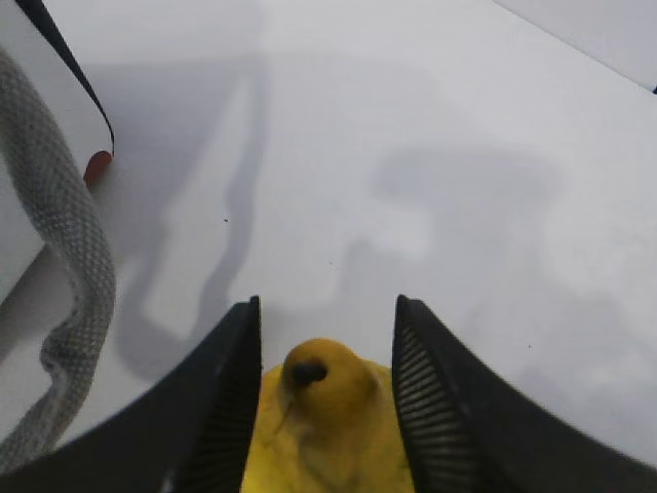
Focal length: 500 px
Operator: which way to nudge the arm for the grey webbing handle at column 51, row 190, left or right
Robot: left
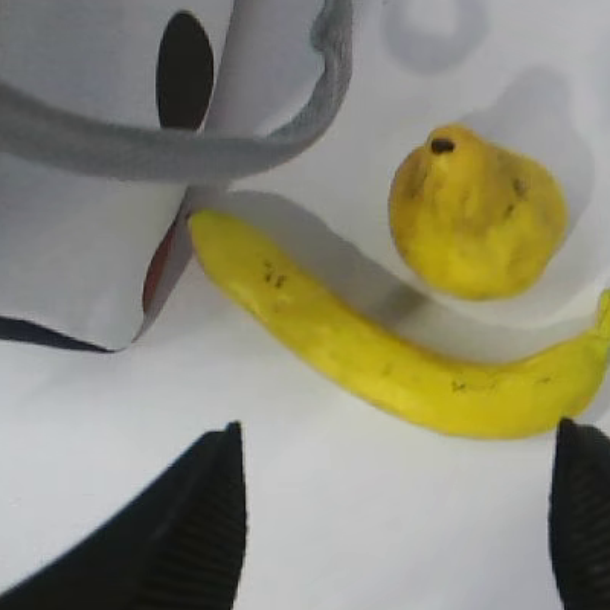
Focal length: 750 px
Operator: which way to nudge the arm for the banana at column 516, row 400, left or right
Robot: right
